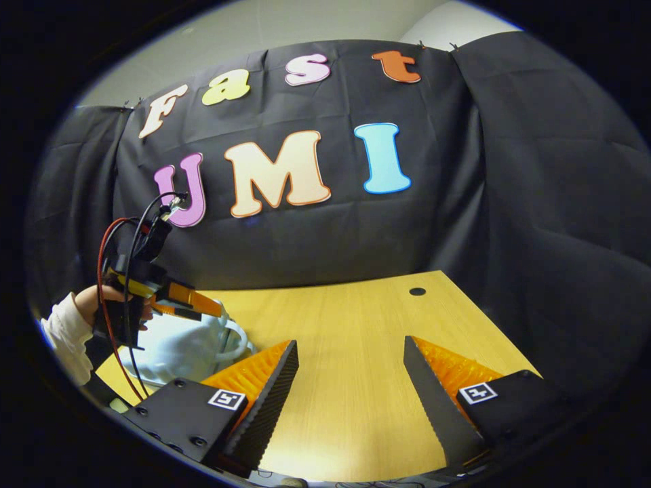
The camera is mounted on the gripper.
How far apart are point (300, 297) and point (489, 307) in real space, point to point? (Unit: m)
0.820 m

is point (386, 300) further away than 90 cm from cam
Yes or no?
no

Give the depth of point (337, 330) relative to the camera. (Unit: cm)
53.5 cm

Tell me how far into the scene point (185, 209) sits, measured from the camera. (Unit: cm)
74.2 cm

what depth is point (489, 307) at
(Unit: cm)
71.7 cm

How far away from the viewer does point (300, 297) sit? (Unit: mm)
753 mm

